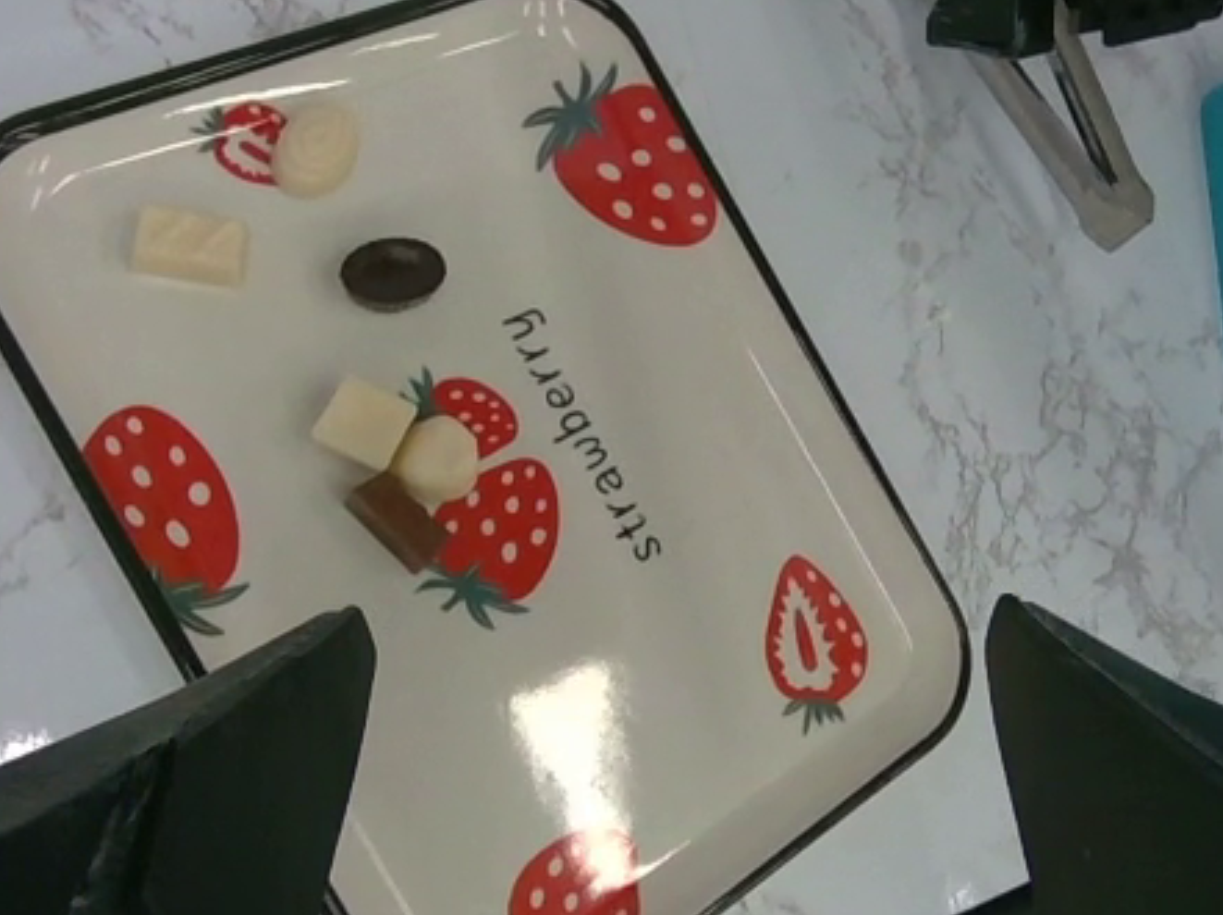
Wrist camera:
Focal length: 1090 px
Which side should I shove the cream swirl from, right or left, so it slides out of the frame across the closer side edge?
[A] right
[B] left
[A]
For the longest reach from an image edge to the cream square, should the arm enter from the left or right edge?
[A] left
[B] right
[B]
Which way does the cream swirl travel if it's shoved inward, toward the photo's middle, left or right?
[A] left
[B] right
[B]
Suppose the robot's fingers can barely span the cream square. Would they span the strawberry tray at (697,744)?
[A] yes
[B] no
[B]
